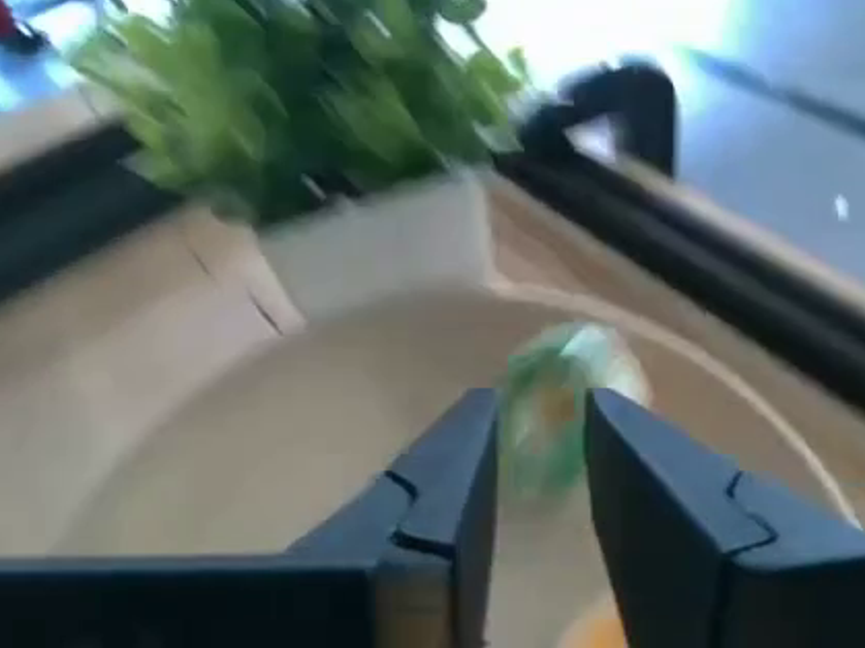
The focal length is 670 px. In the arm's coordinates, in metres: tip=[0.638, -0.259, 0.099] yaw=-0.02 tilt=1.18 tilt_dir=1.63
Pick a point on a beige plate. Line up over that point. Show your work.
Beige plate: pixel (228, 525)
Going straight down, the gripper lands at: (590, 595)
Offset right in the picture ≈ -0.090 m
Offset up in the picture ≈ 0.017 m
Picture right, in the arm's axes = (cos(yaw), sin(yaw)) = (cos(-0.02), sin(-0.02)) = (1.000, -0.020)
Picture up, in the arm's axes = (-sin(yaw), cos(yaw)) = (0.020, 1.000)
Move = offset right × picture right + offset up × picture up = -0.090 × (1.000, -0.020) + 0.017 × (0.020, 1.000) = (-0.090, 0.019) m
Goal = tip + move = (0.638, -0.259) + (-0.090, 0.019) = (0.548, -0.240) m
Length of the move = √((-0.090)² + 0.019²) = 0.092 m
Lined up to begin with (within 0.02 m)? 0.092 ≥ 0.02, so no
